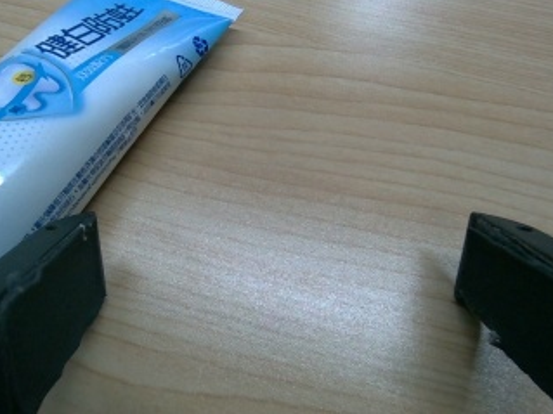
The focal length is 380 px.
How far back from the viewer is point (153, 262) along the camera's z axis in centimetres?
10.1

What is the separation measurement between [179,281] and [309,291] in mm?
35

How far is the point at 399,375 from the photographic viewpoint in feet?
0.31

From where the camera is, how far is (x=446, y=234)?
11.1 centimetres

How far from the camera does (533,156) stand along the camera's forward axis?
0.12 meters

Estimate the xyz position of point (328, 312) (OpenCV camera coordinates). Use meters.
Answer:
(0.013, 0.027, 0.099)

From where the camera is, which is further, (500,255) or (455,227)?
(455,227)

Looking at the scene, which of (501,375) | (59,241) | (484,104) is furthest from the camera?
(484,104)

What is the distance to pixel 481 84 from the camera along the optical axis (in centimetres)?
13.8

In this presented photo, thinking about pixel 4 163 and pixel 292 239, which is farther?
pixel 292 239

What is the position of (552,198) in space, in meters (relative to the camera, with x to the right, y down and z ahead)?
(0.082, -0.003, 0.119)

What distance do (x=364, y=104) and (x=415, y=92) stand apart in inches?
0.75

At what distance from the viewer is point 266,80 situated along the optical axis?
0.13 m

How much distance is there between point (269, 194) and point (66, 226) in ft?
0.19

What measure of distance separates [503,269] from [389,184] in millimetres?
47

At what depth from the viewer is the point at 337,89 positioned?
0.13 meters

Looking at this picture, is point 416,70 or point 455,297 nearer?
point 455,297

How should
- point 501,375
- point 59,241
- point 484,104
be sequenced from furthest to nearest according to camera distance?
point 484,104 → point 501,375 → point 59,241

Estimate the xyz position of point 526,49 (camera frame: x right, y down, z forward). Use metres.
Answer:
(0.092, -0.059, 0.147)

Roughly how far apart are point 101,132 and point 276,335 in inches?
2.73

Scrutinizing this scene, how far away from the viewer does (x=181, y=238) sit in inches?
4.14

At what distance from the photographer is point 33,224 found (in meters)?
0.08

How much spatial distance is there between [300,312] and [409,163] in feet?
0.19
